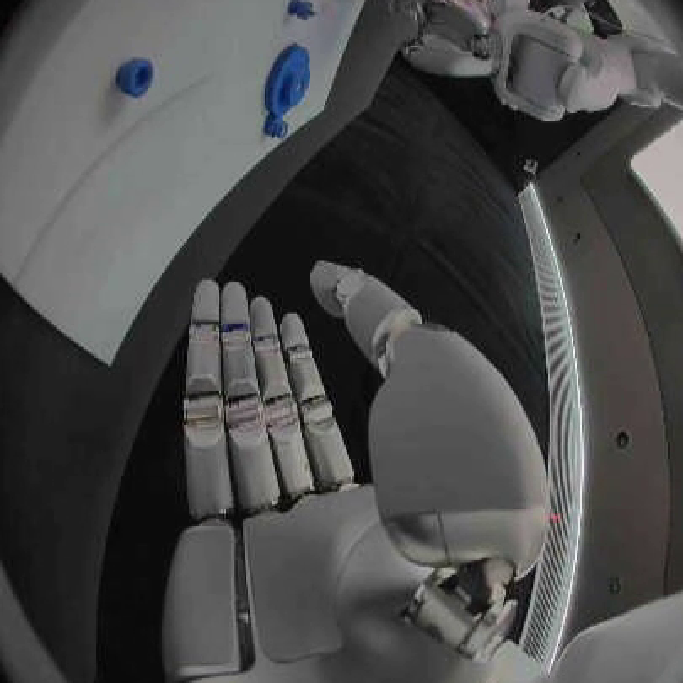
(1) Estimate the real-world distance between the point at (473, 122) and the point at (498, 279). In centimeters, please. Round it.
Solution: About 183 cm
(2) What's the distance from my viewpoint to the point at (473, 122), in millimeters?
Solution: About 1811 mm
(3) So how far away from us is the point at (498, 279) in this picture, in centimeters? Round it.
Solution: About 117 cm
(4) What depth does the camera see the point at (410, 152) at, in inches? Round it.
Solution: About 45 in
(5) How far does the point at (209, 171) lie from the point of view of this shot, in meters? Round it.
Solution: About 0.16 m
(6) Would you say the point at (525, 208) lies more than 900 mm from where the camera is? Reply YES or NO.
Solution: YES
